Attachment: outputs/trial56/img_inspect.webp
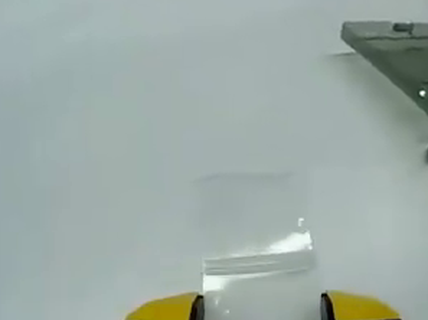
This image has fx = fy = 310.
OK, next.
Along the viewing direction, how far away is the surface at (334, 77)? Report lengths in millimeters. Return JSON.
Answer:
{"estimate_mm": 219}
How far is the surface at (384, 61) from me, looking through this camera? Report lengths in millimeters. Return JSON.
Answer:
{"estimate_mm": 190}
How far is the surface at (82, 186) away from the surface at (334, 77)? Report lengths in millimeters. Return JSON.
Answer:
{"estimate_mm": 195}
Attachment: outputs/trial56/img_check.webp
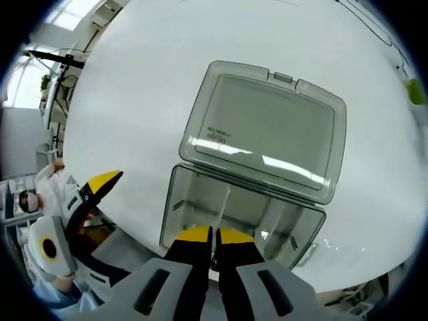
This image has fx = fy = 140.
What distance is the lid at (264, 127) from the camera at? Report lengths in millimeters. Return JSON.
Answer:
{"estimate_mm": 129}
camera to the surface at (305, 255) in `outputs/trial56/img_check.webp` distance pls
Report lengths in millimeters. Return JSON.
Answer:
{"estimate_mm": 106}
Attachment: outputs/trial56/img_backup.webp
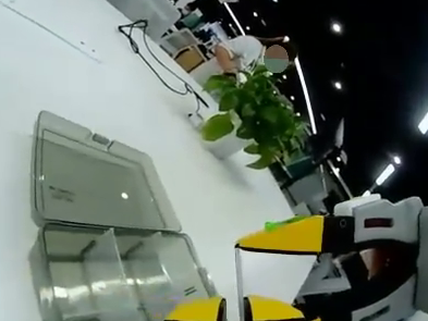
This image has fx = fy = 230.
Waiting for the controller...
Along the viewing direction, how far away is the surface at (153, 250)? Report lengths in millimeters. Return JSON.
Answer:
{"estimate_mm": 215}
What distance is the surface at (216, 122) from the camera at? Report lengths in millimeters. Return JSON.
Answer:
{"estimate_mm": 620}
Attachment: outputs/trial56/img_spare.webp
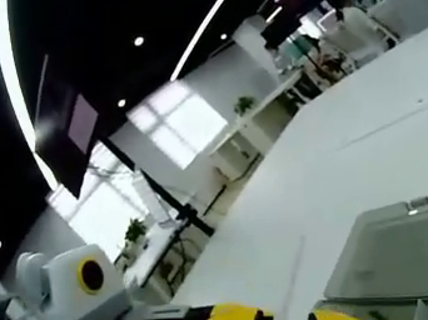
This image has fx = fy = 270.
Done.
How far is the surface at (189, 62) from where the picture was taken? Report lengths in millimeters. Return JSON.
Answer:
{"estimate_mm": 5679}
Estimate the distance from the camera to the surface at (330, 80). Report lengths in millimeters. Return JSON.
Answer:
{"estimate_mm": 3488}
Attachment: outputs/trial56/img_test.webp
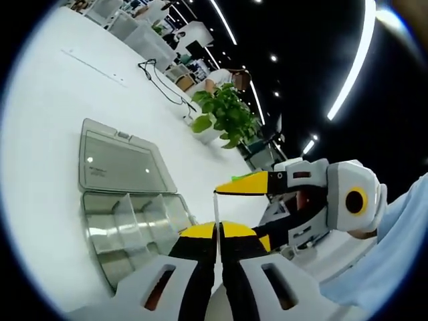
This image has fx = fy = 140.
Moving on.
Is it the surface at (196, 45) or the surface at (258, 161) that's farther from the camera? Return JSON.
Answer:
{"estimate": "surface at (258, 161)"}
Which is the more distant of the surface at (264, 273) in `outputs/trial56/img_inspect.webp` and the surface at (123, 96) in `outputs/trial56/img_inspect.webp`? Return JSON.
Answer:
{"estimate": "surface at (123, 96) in `outputs/trial56/img_inspect.webp`"}
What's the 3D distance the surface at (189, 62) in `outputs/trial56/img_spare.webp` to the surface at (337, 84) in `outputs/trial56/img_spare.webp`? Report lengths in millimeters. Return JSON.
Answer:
{"estimate_mm": 5116}
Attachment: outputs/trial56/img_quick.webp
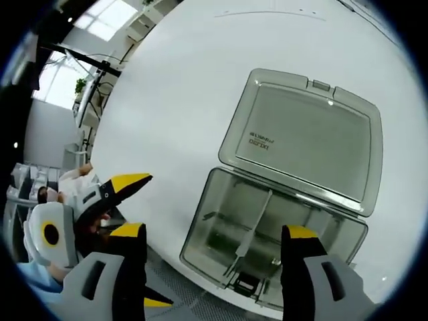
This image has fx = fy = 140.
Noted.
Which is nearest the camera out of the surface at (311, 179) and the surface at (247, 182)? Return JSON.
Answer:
{"estimate": "surface at (311, 179)"}
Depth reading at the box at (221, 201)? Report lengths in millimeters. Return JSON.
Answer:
{"estimate_mm": 165}
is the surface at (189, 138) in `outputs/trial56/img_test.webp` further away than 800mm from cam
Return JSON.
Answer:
{"estimate": false}
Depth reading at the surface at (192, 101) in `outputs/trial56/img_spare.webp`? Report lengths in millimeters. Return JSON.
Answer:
{"estimate_mm": 5512}
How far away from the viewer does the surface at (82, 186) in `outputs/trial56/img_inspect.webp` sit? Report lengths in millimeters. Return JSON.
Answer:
{"estimate_mm": 159}
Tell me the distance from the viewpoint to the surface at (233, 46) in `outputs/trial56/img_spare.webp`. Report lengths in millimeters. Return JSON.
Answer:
{"estimate_mm": 6153}
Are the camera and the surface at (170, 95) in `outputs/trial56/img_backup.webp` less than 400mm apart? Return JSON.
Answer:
{"estimate": false}
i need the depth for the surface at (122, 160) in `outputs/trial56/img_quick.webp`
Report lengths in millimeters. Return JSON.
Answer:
{"estimate_mm": 287}
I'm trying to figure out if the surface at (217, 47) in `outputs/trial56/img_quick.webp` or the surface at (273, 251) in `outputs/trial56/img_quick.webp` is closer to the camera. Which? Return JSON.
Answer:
{"estimate": "surface at (273, 251) in `outputs/trial56/img_quick.webp`"}
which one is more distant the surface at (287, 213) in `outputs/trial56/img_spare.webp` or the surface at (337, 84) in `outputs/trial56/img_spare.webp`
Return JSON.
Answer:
{"estimate": "surface at (337, 84) in `outputs/trial56/img_spare.webp`"}
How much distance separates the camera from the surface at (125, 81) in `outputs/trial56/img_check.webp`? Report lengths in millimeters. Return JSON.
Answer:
{"estimate_mm": 203}
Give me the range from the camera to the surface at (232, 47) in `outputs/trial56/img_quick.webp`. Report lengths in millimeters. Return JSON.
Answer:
{"estimate_mm": 185}
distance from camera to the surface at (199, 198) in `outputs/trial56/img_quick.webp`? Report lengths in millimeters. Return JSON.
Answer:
{"estimate_mm": 180}
